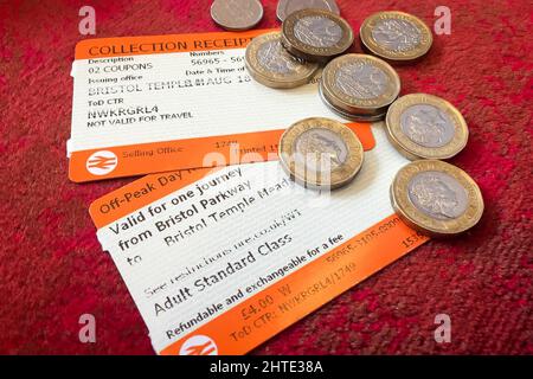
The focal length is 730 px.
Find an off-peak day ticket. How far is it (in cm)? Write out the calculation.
Position in the image: (246, 248)
Opposite edges: (119, 269), (422, 236)
Apparent size = √((422 − 119)² + (269 − 236)²) = 305 px
Actual size ≈ 7.4 cm
Depth = focal length × actual size / apparent size = 730 × 7.4 / 305 = 17.7 cm
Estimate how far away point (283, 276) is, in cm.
17.3
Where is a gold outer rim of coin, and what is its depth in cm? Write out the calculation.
Position in the image: (425, 219)
Opposite edges: (391, 185), (481, 214)
Apparent size = √((481 − 391)² + (214 − 185)²) = 95 px
Actual size ≈ 2.4 cm
Depth = focal length × actual size / apparent size = 730 × 2.4 / 95 = 18.4 cm
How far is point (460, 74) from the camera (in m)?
0.213
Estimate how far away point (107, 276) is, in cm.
17.2
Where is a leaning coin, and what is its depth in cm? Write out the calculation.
Position in the image: (436, 198)
Opposite edges: (392, 182), (481, 213)
Apparent size = √((481 − 392)² + (213 − 182)²) = 94 px
Actual size ≈ 2.4 cm
Depth = focal length × actual size / apparent size = 730 × 2.4 / 94 = 18.6 cm
